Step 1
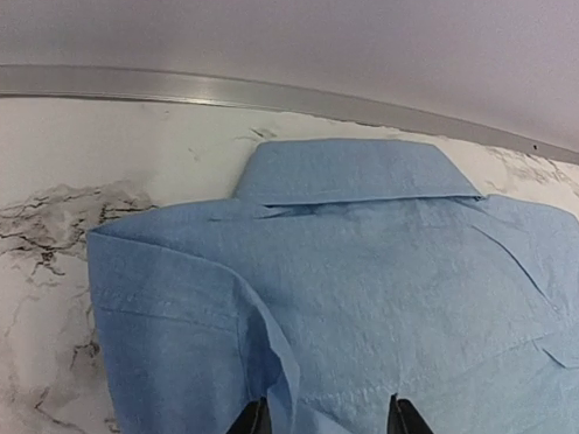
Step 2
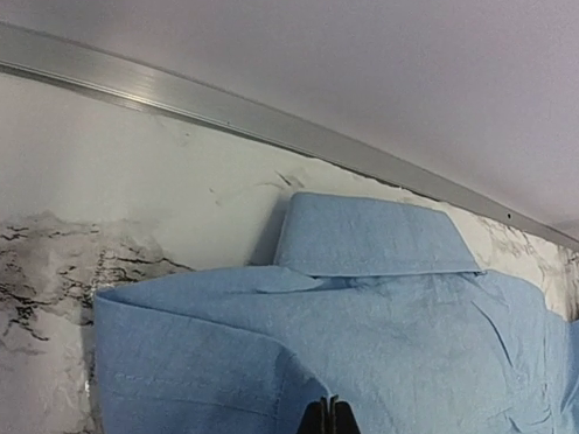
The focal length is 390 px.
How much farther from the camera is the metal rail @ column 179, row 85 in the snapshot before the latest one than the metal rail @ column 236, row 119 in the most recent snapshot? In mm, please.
28 mm
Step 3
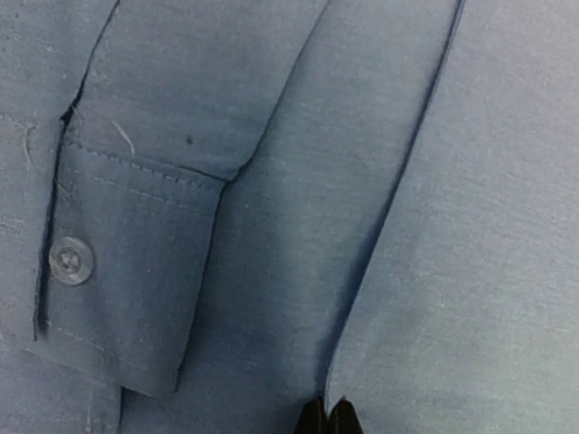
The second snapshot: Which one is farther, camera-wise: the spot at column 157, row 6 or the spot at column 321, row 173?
The spot at column 321, row 173
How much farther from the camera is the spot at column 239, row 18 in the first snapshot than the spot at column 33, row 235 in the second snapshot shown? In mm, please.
70 mm
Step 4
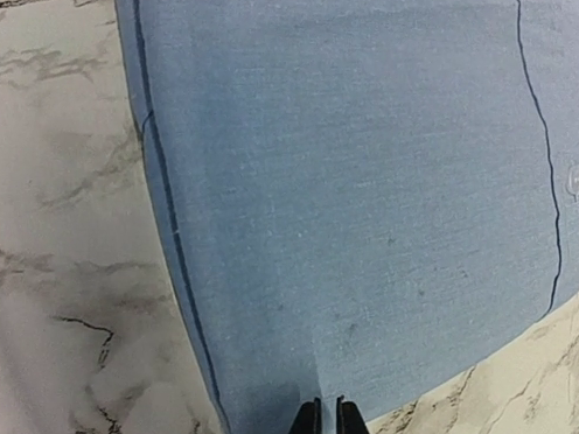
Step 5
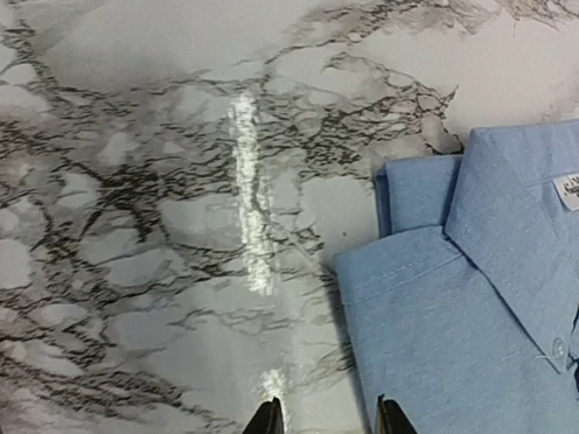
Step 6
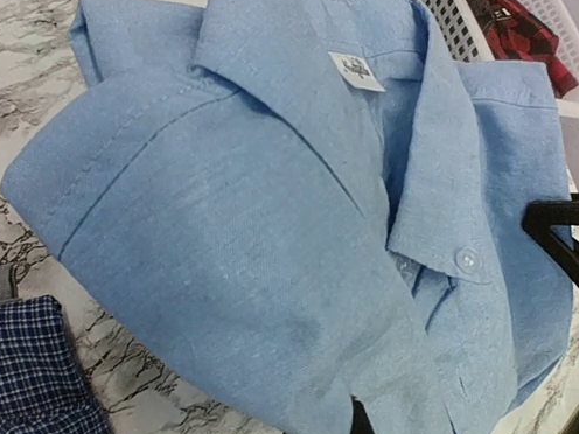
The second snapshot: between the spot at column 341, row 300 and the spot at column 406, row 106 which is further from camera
The spot at column 406, row 106
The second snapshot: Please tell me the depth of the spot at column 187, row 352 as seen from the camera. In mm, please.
Roughly 124 mm
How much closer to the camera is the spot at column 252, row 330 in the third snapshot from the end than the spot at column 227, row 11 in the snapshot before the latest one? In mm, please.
64 mm
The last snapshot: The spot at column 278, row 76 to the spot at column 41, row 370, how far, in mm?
Roughly 178 mm
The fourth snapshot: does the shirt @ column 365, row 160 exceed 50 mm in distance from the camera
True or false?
True
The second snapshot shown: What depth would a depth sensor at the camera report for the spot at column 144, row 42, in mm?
Roughly 156 mm
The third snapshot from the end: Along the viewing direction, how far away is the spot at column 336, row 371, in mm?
Roughly 106 mm
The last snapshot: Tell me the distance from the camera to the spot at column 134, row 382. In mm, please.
Roughly 210 mm
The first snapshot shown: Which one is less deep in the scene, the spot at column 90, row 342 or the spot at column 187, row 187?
The spot at column 90, row 342
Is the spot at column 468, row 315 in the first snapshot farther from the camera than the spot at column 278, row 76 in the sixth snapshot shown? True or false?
True
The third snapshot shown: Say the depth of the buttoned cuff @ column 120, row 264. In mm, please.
Roughly 83 mm
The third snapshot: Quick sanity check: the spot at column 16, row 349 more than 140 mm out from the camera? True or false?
False
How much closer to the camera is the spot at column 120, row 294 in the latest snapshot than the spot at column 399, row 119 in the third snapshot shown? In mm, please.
26 mm
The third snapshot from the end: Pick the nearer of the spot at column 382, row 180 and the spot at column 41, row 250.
The spot at column 41, row 250
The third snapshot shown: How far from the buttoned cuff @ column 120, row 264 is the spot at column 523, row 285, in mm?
Roughly 107 mm
